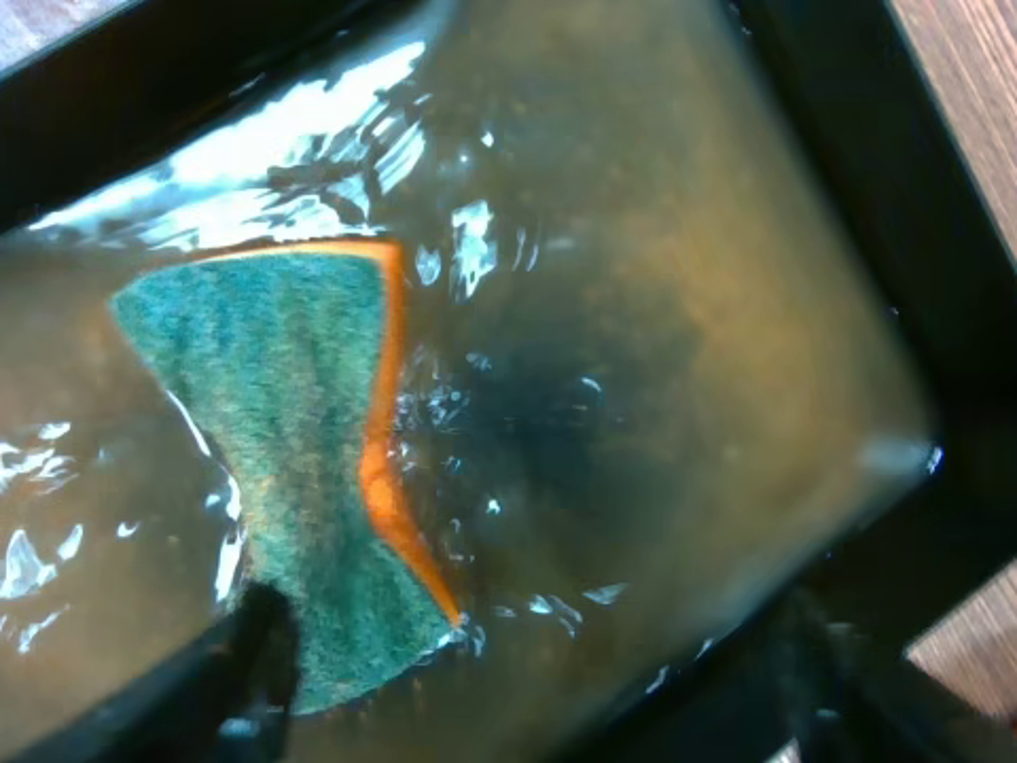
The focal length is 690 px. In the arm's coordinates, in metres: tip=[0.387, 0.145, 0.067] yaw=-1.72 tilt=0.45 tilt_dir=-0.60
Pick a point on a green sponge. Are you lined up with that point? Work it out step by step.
Green sponge: pixel (253, 329)
Where the gripper would land: (475, 507)
Error right in the picture: about -0.044 m
Error up in the picture: about 0.041 m
Picture right, in the arm's axes = (cos(yaw), sin(yaw)) = (cos(-1.72), sin(-1.72)) = (-0.149, -0.989)
Picture up, in the arm's axes = (-sin(yaw), cos(yaw)) = (0.989, -0.149)
Move = error right * picture right + error up * picture up = -0.044 * (-0.149, -0.989) + 0.041 * (0.989, -0.149) = (0.047, 0.037) m
Goal = tip + move = (0.387, 0.145) + (0.047, 0.037) = (0.434, 0.182) m
Length of the move = sqrt(0.047^2 + 0.037^2) = 0.060 m
Lined up (within 0.02 m)? 0.060 >= 0.02, so no
